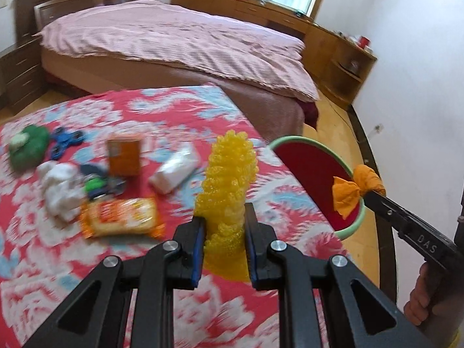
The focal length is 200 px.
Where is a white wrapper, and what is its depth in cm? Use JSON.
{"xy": [176, 171], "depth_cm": 24.0}
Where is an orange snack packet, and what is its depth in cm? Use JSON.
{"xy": [121, 216], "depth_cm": 18.3}
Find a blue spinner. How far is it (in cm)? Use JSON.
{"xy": [65, 140], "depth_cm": 24.1}
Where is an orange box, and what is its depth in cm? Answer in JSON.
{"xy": [124, 154], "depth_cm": 20.6}
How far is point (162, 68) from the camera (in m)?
0.779
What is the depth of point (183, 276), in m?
0.064
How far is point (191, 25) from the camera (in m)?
1.270
